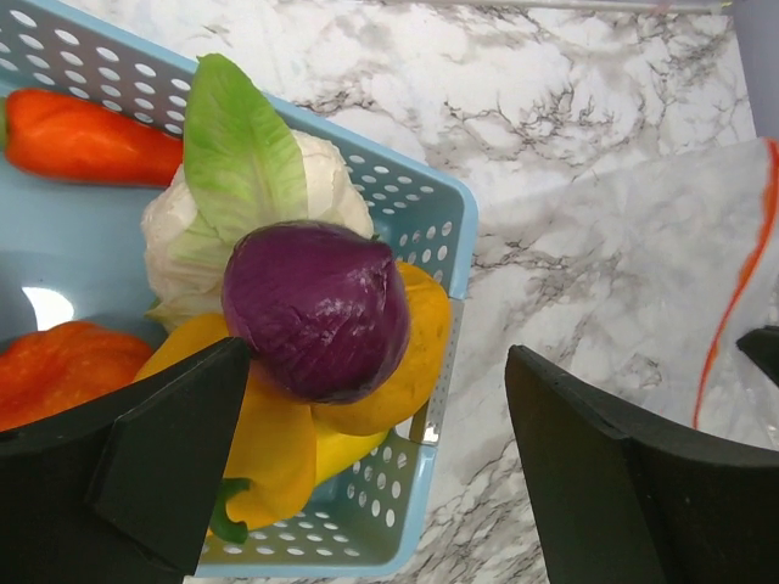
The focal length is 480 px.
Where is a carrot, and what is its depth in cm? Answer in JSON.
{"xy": [85, 139], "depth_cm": 22.1}
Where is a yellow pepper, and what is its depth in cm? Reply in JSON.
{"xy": [262, 451], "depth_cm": 16.5}
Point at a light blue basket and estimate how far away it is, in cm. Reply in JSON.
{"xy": [420, 201], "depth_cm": 28.6}
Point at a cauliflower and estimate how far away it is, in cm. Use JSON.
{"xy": [250, 164], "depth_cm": 19.9}
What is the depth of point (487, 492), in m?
0.367
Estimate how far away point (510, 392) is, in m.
0.143
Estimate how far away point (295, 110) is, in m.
0.224
